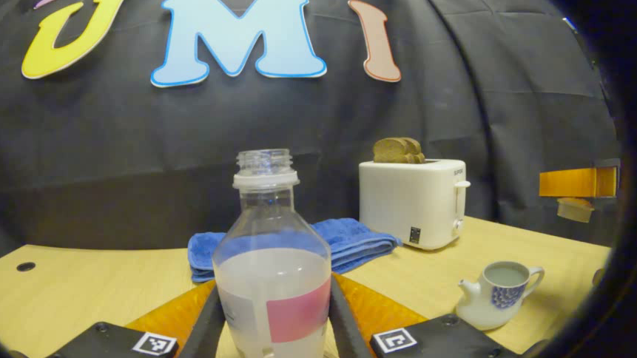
Input: Quick one: depth of the worktop at [92, 281] (centimetres)?
Output: The worktop at [92, 281] sits about 21.2 cm away.
Input: Quick one: depth of the folded towel at [346, 240] (centimetres)?
Output: The folded towel at [346, 240] sits about 38.6 cm away.
Input: Quick one: depth of the toaster at [411, 202] (centimetres)?
Output: The toaster at [411, 202] sits about 38.6 cm away.
Input: Quick one: depth of the bottle at [274, 274] (centimetres)?
Output: The bottle at [274, 274] sits about 9.0 cm away.
Input: Quick one: depth of the spot at [277, 206] (centimetres)?
Output: The spot at [277, 206] sits about 10.8 cm away.
Input: Quick one: depth of the spot at [351, 328] (centimetres)?
Output: The spot at [351, 328] sits about 8.1 cm away.
Input: When you look at this picture and think about how far things are from the camera, which would you say is nearer, the spot at [214, 12] or the spot at [164, 299]?
Output: Pretty sure it's the spot at [164, 299].
